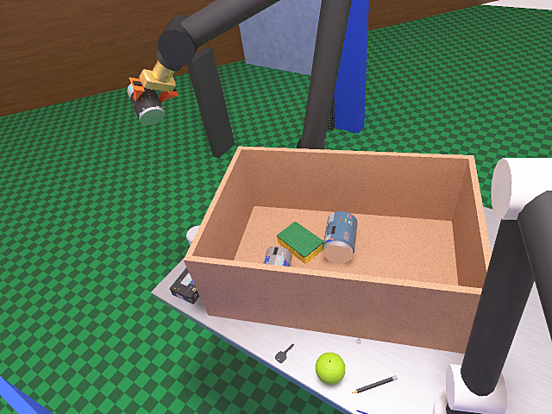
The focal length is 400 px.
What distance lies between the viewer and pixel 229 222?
3.472ft

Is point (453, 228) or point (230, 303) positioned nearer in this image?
point (230, 303)

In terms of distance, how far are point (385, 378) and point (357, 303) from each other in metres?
0.177

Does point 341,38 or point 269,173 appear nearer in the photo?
point 341,38

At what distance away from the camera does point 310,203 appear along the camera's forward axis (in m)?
1.194

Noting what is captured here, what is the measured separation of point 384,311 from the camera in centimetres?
81.2

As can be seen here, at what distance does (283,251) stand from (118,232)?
1758 millimetres

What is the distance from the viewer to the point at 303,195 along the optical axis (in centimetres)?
117.5

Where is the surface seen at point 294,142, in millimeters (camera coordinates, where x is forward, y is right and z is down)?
(2930, 134, -466)

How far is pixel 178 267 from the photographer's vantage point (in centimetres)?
111.9

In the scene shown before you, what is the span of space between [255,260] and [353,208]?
0.320 m

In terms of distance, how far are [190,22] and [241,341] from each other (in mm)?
759

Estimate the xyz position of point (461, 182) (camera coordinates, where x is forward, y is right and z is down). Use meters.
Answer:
(1.019, 0.467, -0.062)

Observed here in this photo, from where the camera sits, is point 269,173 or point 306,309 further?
point 269,173

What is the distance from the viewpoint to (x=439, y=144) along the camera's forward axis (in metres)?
2.715

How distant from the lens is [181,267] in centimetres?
111.7

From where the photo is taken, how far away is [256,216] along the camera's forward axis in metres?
1.222
